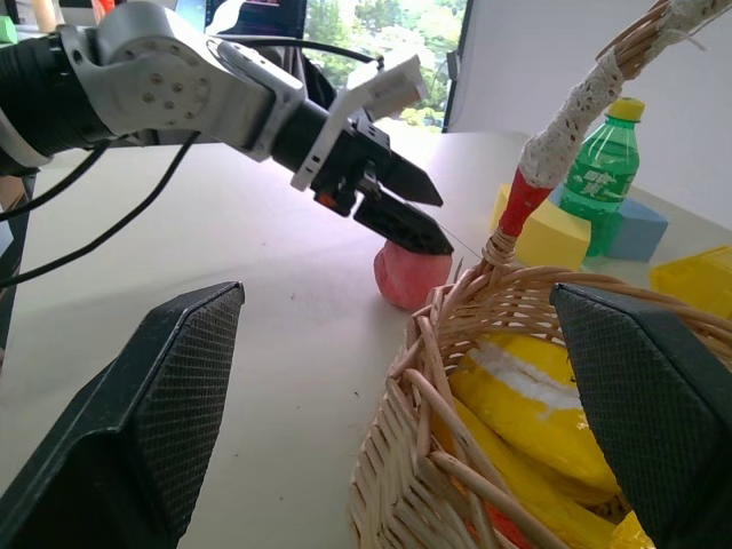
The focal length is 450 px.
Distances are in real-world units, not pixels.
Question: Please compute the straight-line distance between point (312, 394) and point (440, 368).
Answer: 14.0 cm.

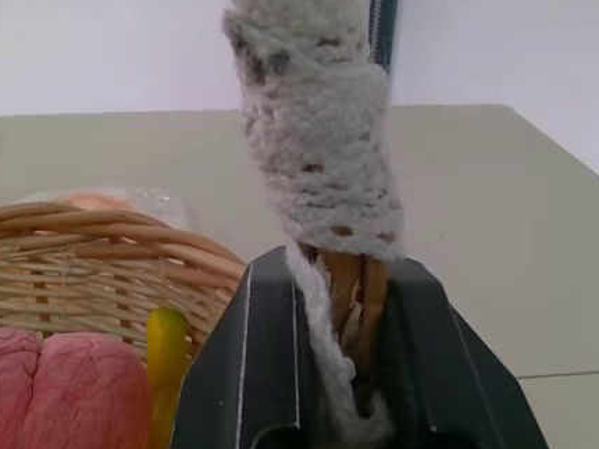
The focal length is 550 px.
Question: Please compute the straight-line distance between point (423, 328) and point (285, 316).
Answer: 1.6 cm.

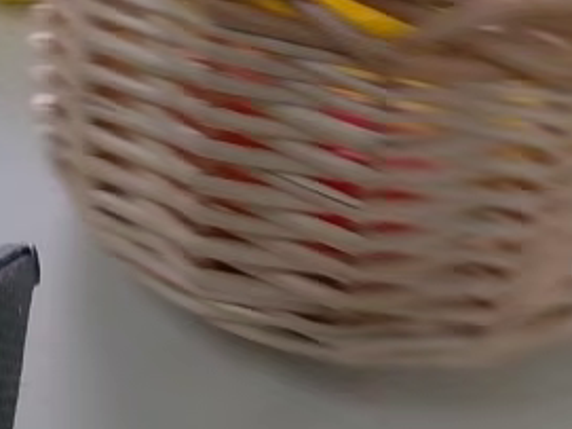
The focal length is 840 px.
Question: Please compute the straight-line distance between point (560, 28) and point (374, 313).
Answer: 7.8 cm.

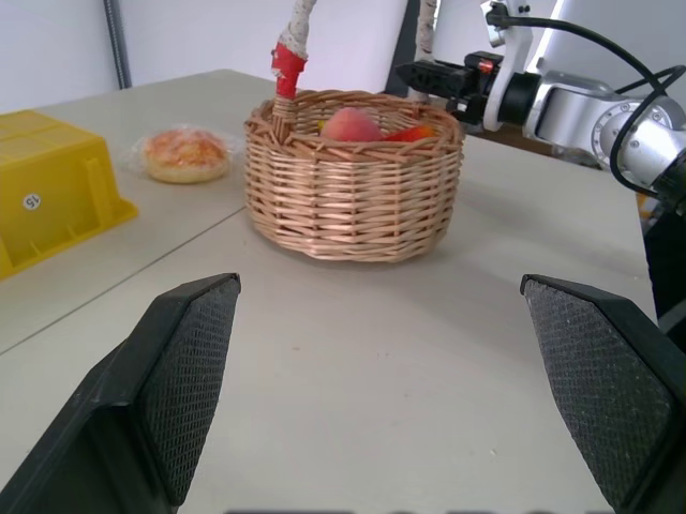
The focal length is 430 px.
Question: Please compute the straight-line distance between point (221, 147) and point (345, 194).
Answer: 22.3 cm.

